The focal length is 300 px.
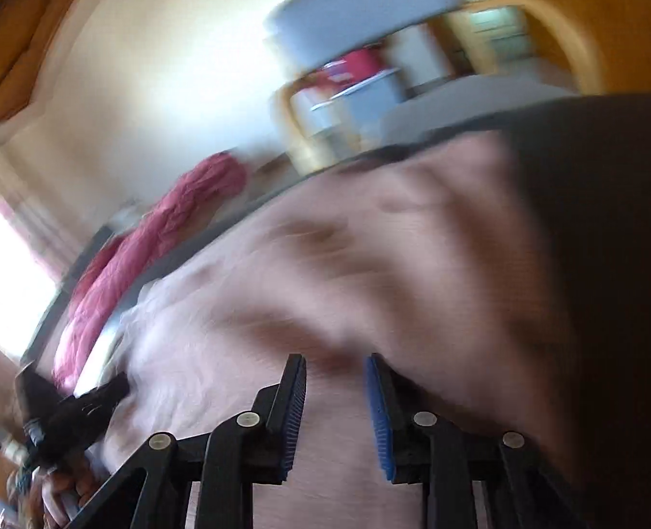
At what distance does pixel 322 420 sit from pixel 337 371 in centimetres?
2.1

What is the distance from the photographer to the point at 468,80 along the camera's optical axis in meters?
0.561

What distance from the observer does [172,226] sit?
1.357 metres

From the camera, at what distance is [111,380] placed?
0.272 metres

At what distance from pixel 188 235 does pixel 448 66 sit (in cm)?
212.2

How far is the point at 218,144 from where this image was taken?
254.6 centimetres

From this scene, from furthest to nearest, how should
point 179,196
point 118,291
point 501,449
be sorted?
point 179,196 > point 118,291 > point 501,449

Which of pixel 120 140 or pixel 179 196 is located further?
pixel 120 140

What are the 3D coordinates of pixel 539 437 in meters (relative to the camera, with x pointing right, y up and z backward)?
(0.063, -0.050, -0.060)

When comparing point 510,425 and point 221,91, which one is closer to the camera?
point 510,425

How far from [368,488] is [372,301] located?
74mm

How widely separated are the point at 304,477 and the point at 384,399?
0.048 metres

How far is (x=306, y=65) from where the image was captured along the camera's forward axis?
0.622m

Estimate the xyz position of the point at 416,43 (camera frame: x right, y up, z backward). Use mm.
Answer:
(634, 1631, -1672)

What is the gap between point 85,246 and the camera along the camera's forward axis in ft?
8.179

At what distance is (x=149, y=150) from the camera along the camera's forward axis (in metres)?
2.624

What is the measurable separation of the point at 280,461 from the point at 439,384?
0.190ft

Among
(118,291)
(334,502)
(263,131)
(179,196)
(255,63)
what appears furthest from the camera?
(263,131)

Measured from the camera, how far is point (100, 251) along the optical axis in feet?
8.005

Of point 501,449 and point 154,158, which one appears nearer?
point 501,449

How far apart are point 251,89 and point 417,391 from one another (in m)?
2.613

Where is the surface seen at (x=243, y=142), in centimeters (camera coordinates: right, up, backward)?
(-75.3, 112.4, -252.2)

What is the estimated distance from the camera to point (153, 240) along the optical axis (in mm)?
1267
